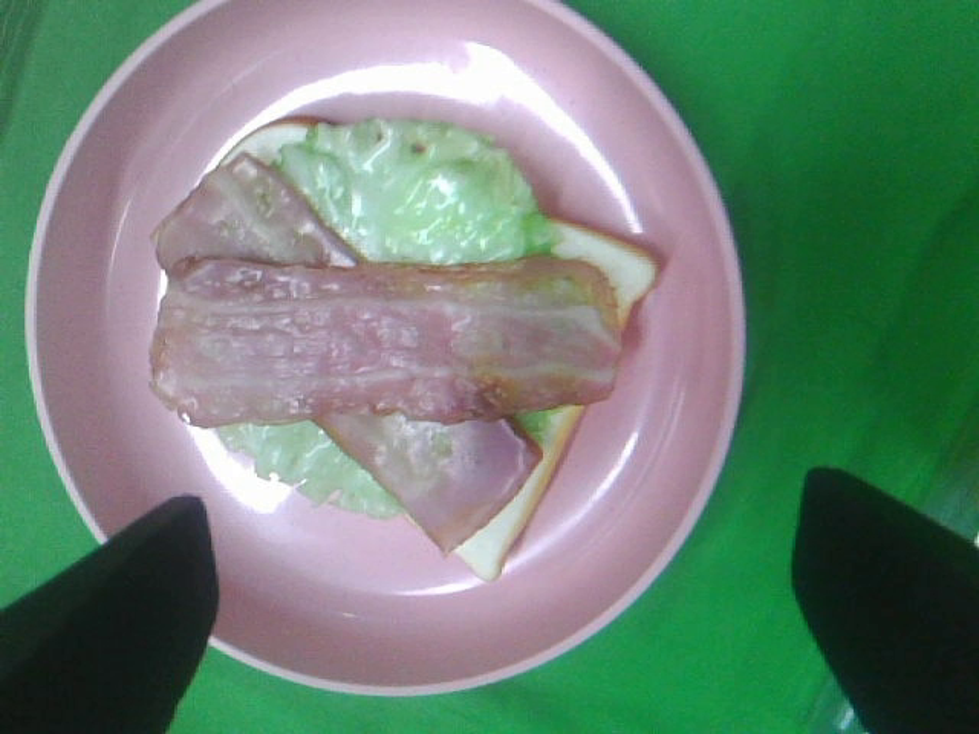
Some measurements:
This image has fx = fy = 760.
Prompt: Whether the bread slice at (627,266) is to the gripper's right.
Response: Yes

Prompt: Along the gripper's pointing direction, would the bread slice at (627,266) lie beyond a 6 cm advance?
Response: Yes

